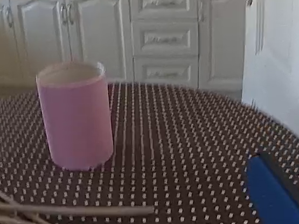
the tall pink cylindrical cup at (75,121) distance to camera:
35 centimeters
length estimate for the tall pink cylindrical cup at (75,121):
13 centimeters
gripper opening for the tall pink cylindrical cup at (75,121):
8 centimeters
